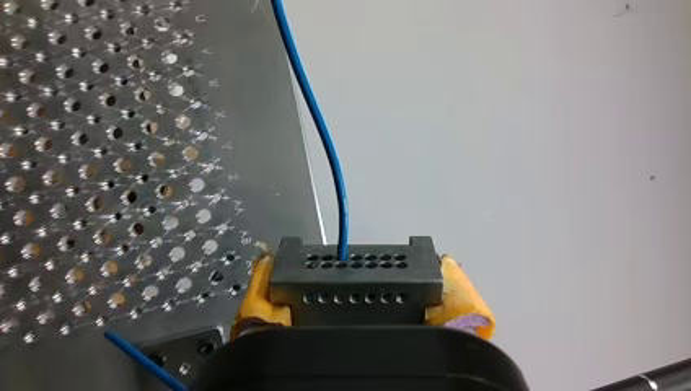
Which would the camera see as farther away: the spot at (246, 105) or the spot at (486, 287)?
the spot at (486, 287)

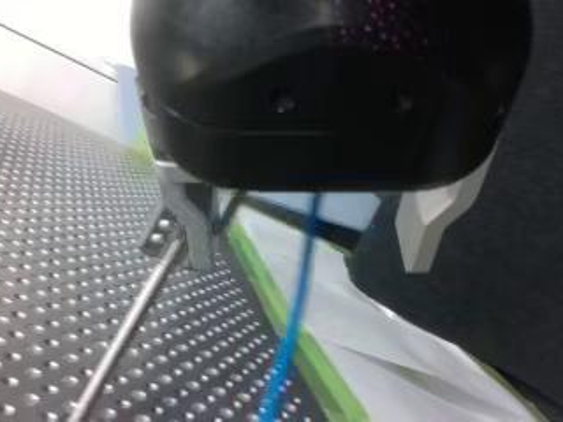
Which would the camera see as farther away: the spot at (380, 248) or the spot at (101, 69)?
the spot at (101, 69)

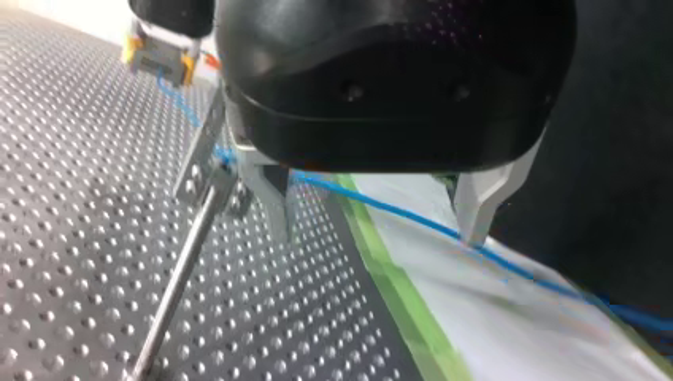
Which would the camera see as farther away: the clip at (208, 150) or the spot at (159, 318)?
the spot at (159, 318)

